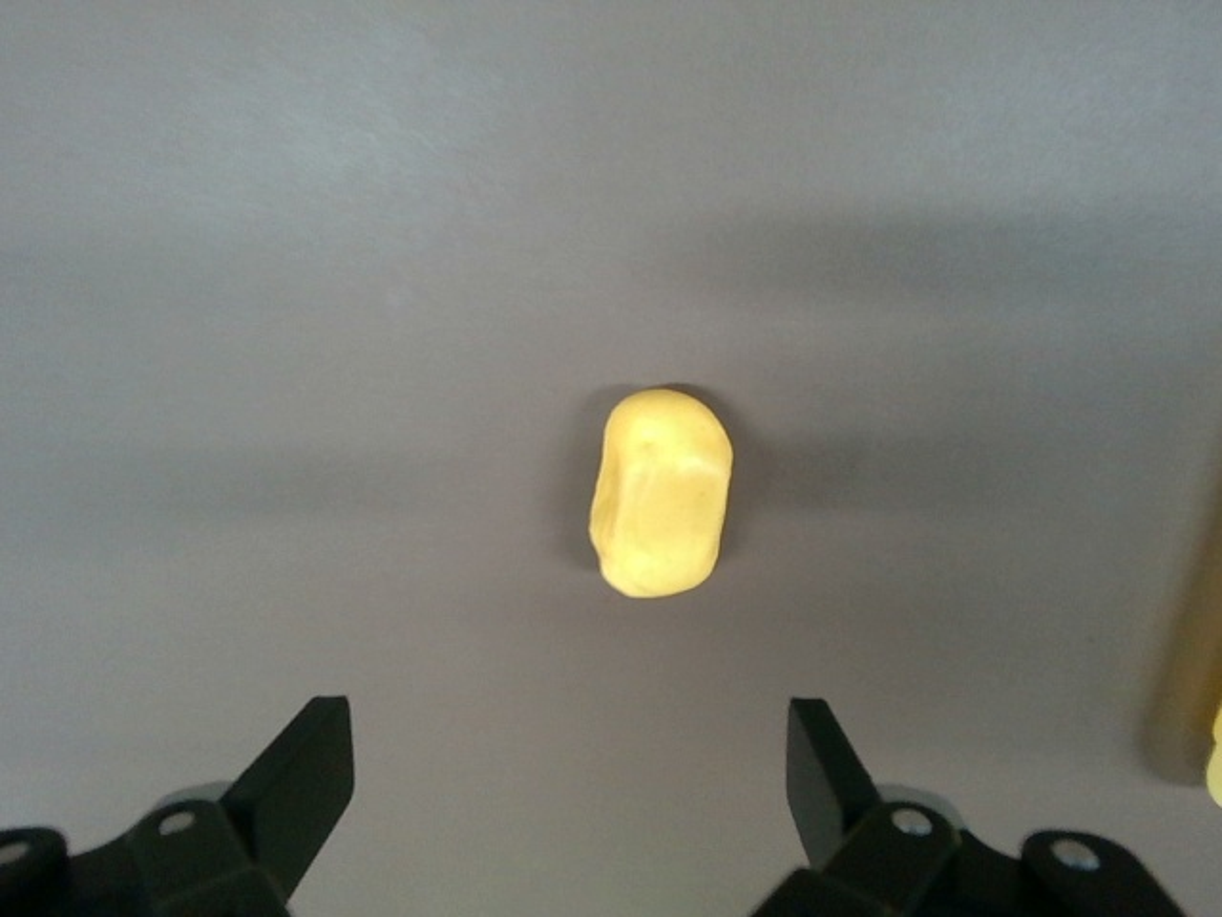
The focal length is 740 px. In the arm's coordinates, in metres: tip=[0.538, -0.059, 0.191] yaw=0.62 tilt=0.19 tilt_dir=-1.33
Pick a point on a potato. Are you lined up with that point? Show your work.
Potato: at (663, 493)
Where the gripper would land: (615, 527)
Error right in the picture: about 0.019 m
Error up in the picture: about 0.015 m
Picture right, in the arm's axes = (cos(yaw), sin(yaw)) = (cos(0.62), sin(0.62)) = (0.814, 0.581)
Picture up, in the arm's axes = (-sin(yaw), cos(yaw)) = (-0.581, 0.814)
Move = error right * picture right + error up * picture up = 0.019 * (0.814, 0.581) + 0.015 * (-0.581, 0.814) = (0.007, 0.023) m
Target = tip + move = (0.538, -0.059) + (0.007, 0.023) = (0.545, -0.036) m
Distance to move = sqrt(0.007^2 + 0.023^2) = 0.024 m
Lined up (within 0.02 m)? 0.024 >= 0.02, so no
